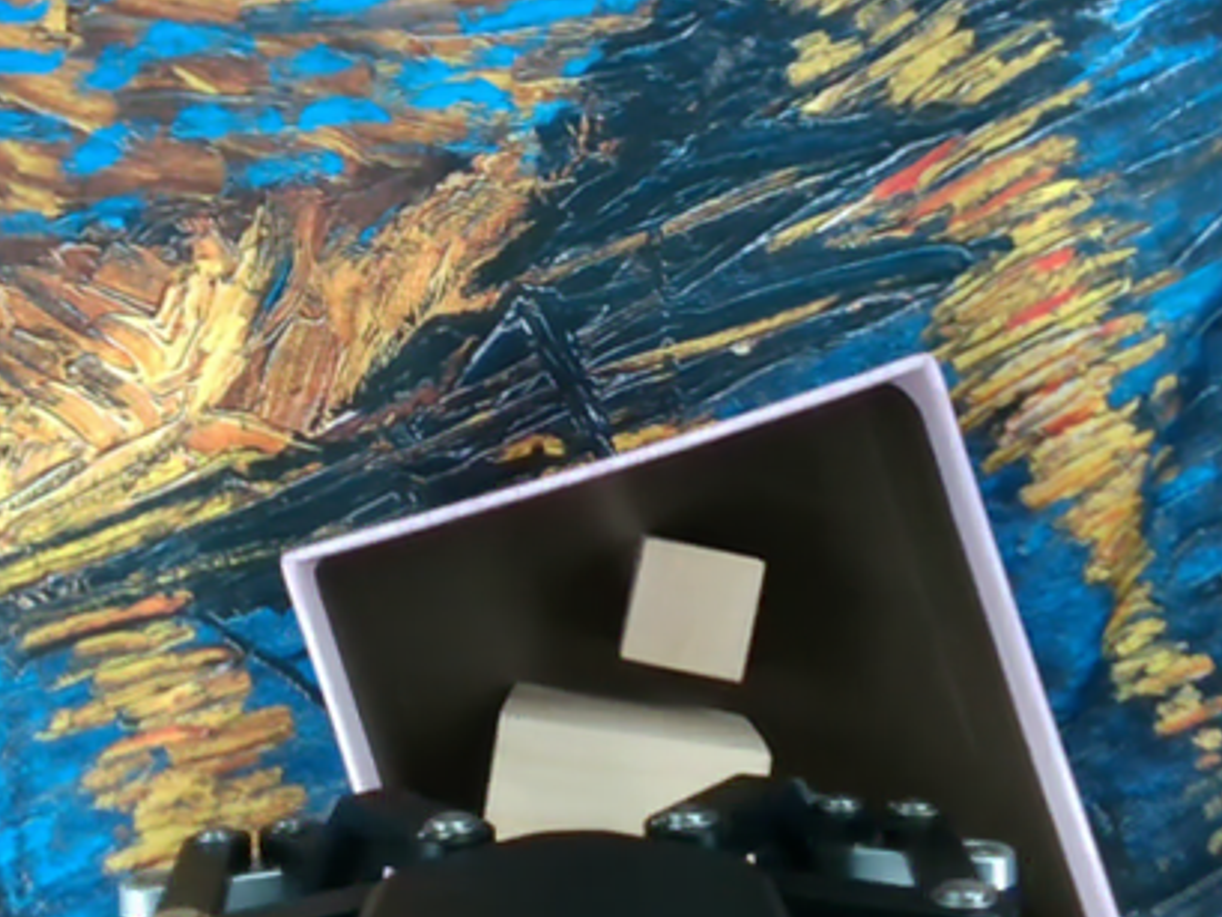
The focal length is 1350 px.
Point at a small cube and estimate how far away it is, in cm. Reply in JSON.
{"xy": [697, 583], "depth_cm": 32.8}
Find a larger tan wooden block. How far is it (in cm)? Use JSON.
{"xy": [605, 760], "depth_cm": 30.0}
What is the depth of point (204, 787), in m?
0.355
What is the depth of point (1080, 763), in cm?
35.9
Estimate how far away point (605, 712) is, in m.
0.325
